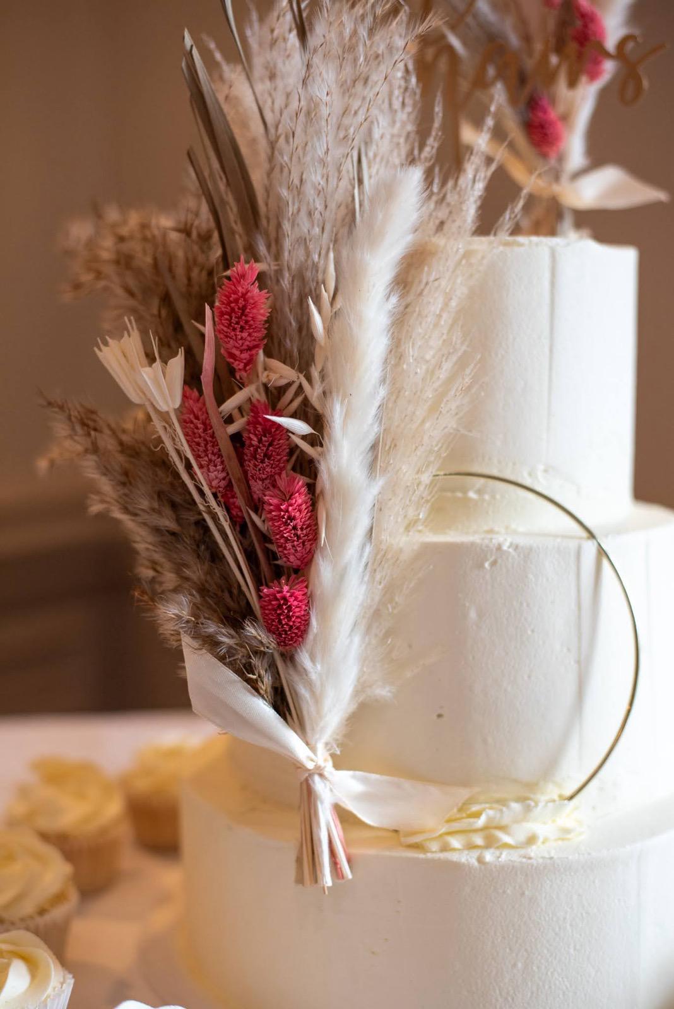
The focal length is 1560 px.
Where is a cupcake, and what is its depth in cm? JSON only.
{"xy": [76, 816], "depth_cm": 87.6}
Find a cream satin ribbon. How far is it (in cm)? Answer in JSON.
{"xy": [352, 786], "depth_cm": 67.7}
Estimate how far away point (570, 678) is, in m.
0.689
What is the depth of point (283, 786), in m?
0.713
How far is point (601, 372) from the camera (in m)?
0.725
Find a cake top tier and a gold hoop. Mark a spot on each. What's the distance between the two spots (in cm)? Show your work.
Cake top tier: pixel (547, 383), depth ≈ 70.8 cm
Gold hoop: pixel (626, 598), depth ≈ 69.5 cm
Offset in the image plane ≈ 10.3 cm
Depth offset = 70.8 - 69.5 = 1.3 cm
Total distance = √(offset in the image plane² + depth offset²) = √(10.3² + 1.3²) = 10.4 cm
